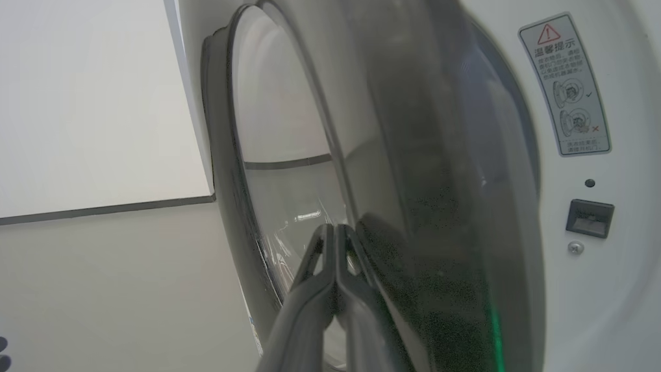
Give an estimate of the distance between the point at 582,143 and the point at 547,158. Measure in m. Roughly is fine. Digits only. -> 0.02
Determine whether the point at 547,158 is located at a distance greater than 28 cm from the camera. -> No
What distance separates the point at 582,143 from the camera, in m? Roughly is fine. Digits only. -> 0.18
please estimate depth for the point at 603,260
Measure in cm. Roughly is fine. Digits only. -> 19
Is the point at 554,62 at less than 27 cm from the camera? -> Yes
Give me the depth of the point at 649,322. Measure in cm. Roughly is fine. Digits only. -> 17
